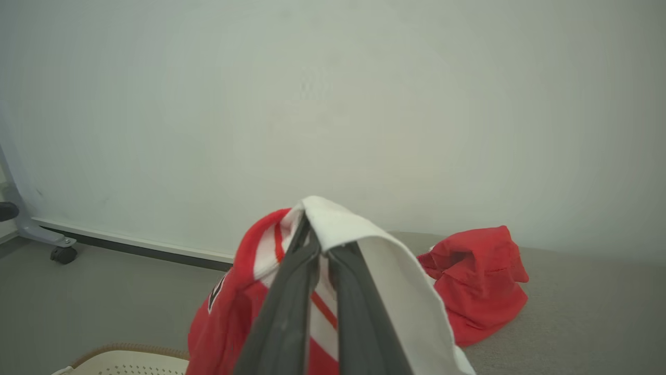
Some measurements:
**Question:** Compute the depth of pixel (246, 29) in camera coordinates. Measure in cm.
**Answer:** Approximately 52.3 centimeters

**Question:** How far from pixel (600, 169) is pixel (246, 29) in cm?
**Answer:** Approximately 86.1 centimeters

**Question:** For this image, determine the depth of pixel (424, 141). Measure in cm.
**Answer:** Approximately 57.9 centimeters

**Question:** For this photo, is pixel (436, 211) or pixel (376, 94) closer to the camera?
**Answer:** Pixel (376, 94)

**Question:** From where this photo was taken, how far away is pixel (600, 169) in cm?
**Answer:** Approximately 55.5 centimeters

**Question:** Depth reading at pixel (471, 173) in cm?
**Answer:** Approximately 59.9 centimeters

